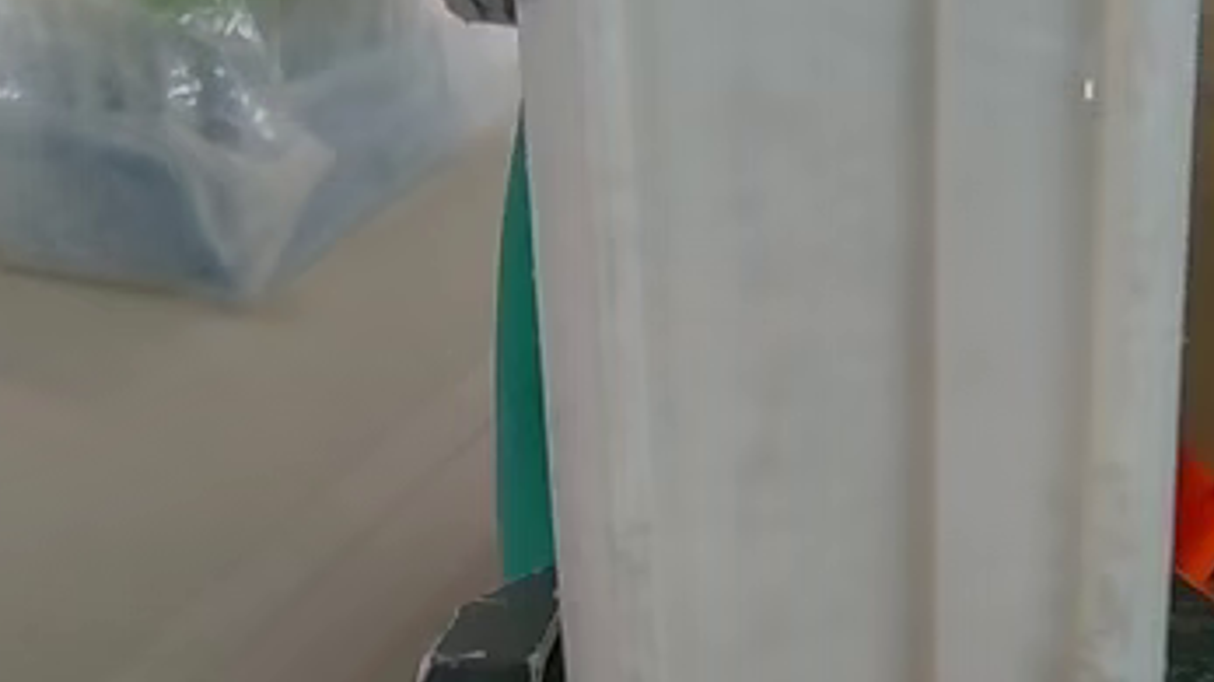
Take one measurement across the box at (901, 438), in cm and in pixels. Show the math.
Actual span: about 2.7 cm
Edge pixels: (551, 438), (1173, 438)
Span in pixels = 1173 - 551 = 622 px
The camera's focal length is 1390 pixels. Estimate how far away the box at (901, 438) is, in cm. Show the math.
Distance from the camera = focal length * actual span / span in pixels = 1390 * 2.7 / 622 = 6.0 cm
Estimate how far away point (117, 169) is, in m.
0.520
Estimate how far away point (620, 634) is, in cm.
6.3
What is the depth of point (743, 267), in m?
0.060
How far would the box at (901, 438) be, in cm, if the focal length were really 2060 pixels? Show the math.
Distance from the camera = focal length * actual span / span in pixels = 2060 * 2.7 / 622 = 8.9 cm
